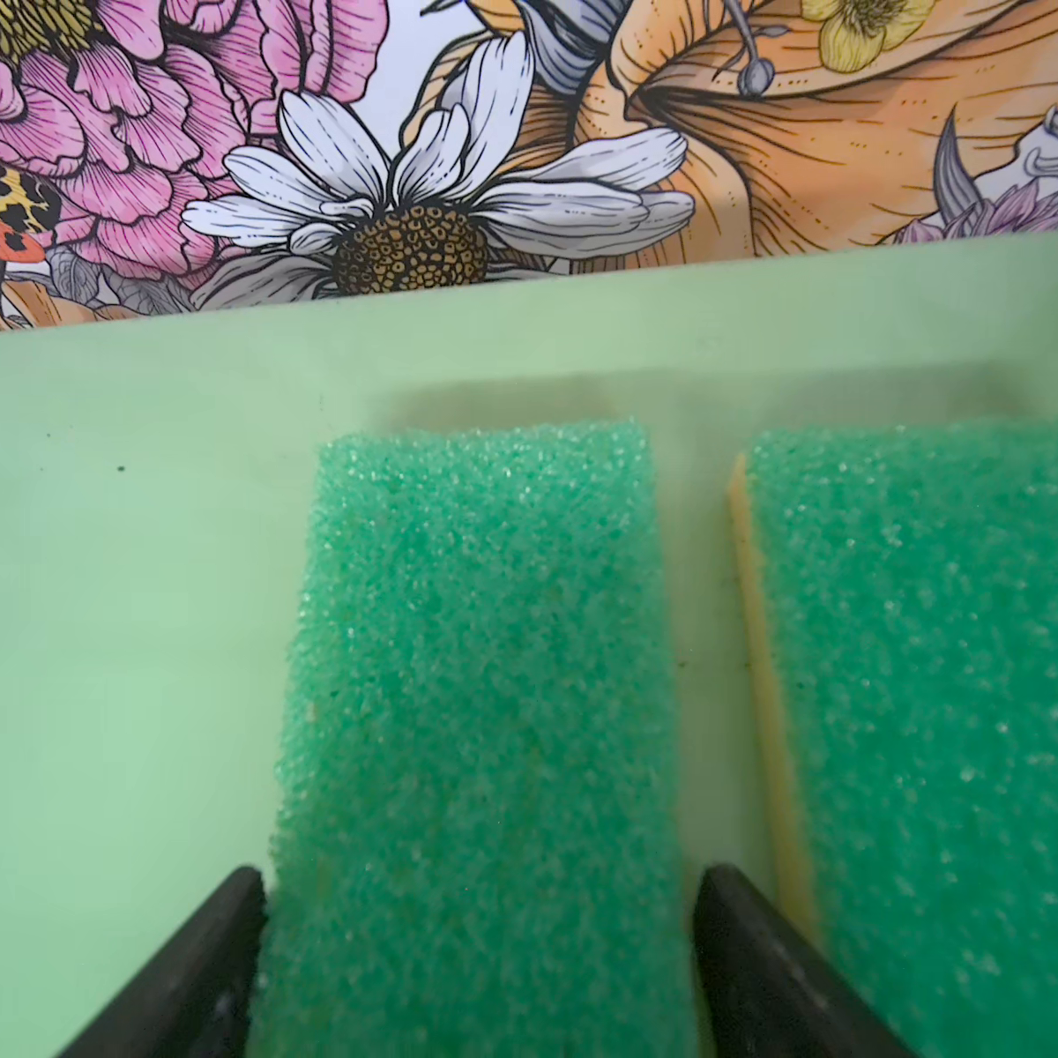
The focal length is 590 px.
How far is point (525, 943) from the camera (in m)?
0.087
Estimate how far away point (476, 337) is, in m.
0.155
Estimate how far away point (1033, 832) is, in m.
0.083
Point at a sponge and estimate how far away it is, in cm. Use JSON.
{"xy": [477, 912], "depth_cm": 8.9}
